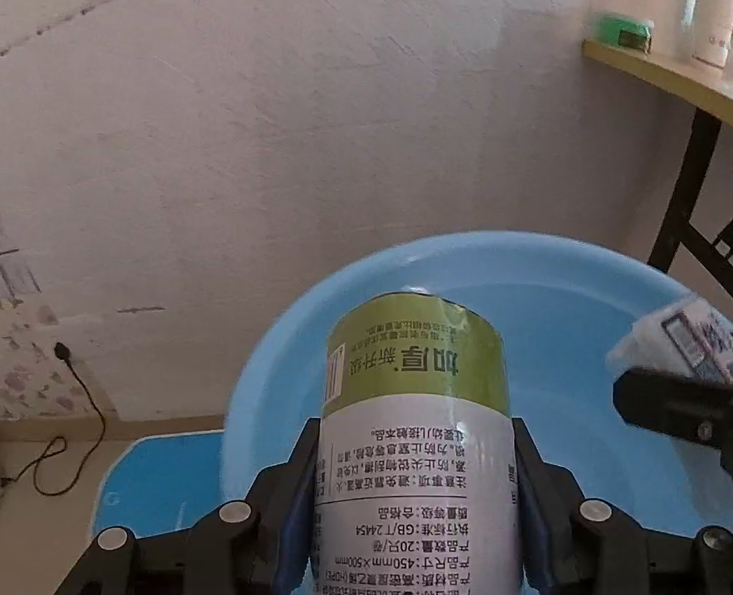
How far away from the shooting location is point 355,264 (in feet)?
0.766

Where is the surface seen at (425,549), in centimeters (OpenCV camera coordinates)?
(0.9, 4.4, 6.5)

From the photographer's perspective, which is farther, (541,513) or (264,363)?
(264,363)

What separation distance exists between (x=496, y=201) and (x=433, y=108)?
17.7 centimetres

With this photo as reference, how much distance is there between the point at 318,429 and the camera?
0.330 feet

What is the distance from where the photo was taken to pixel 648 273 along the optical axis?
0.698 ft

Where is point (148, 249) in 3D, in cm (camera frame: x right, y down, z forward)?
(-33.4, -7.6, 59.6)

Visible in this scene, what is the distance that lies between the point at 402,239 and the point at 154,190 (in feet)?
1.222

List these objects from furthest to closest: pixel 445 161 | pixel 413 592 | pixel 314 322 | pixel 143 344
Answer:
pixel 143 344 > pixel 445 161 > pixel 314 322 > pixel 413 592

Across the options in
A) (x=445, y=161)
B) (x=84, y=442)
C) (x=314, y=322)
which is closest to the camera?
(x=314, y=322)

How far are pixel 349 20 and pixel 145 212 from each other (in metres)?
0.377

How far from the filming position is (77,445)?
0.850m

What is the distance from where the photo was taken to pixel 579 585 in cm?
5.4

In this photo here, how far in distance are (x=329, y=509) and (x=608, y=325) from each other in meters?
0.217

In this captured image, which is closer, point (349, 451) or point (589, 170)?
point (349, 451)

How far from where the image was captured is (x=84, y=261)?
23.24 inches

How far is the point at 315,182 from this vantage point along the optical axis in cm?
56.8

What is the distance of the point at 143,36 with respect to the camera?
0.404m

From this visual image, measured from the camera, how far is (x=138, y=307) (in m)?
0.663

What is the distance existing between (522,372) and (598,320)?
0.058 meters

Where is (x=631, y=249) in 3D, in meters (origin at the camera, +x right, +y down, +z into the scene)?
(0.486, -0.094, 0.685)

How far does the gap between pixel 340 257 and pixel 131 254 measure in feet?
1.090

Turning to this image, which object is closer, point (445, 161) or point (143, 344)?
point (445, 161)
